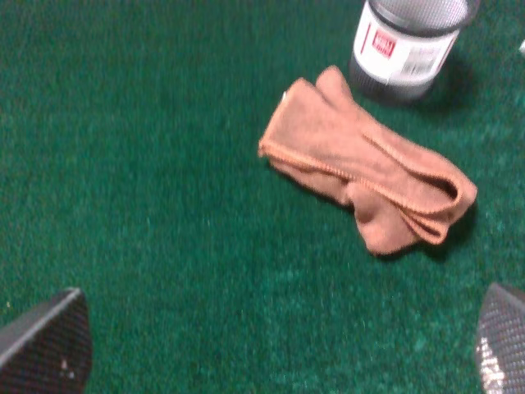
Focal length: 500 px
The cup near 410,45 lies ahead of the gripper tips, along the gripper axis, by 29 cm.
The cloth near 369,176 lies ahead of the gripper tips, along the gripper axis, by 24 cm.
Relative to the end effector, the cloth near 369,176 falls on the right.
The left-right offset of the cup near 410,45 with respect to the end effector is 11 cm right.
